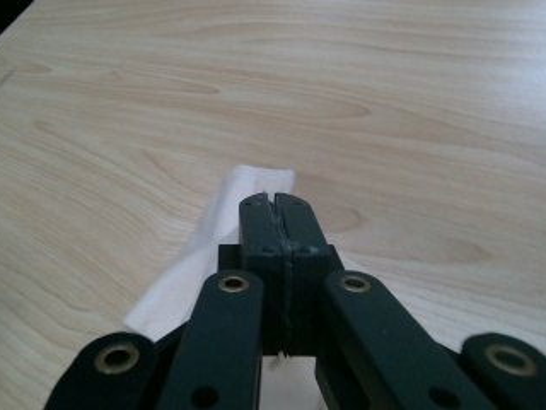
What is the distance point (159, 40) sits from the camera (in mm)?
287

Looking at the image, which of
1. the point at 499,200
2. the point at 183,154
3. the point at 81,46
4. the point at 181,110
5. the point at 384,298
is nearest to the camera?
the point at 384,298

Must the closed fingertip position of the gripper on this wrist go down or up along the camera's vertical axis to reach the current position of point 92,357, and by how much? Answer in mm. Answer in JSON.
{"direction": "down", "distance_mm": 16}

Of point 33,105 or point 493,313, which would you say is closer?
point 493,313

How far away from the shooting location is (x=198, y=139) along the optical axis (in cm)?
22.2

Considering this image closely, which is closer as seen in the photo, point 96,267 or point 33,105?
point 96,267

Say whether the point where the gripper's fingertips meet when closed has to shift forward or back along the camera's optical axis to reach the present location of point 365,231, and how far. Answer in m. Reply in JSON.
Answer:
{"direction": "forward", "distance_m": 0.057}

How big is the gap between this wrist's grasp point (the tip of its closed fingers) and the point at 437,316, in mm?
80

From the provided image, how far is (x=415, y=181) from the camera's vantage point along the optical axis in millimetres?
177

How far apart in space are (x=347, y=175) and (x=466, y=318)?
0.261 ft

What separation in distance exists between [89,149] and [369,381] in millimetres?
241

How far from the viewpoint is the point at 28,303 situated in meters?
0.191

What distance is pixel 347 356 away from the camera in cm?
6.3

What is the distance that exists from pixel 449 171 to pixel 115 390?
0.549ft

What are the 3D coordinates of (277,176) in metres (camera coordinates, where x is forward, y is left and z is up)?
(0.188, -0.002, 0.014)

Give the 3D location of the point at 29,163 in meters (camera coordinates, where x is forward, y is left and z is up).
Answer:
(0.250, 0.174, 0.030)

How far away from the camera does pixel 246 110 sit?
22.5cm

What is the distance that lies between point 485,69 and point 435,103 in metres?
0.032

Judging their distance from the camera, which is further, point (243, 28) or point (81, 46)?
point (81, 46)

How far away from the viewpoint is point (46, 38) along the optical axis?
337mm

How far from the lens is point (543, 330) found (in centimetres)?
13.7

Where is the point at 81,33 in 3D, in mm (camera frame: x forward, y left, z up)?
(325, 176, 158)

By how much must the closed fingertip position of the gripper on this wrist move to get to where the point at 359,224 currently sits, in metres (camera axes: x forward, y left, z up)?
(0.059, -0.039, -0.002)

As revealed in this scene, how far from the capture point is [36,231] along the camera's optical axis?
216mm

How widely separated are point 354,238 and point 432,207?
0.036m

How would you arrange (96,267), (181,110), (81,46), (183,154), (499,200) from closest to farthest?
(499,200), (96,267), (183,154), (181,110), (81,46)

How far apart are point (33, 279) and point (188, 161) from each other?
111 millimetres
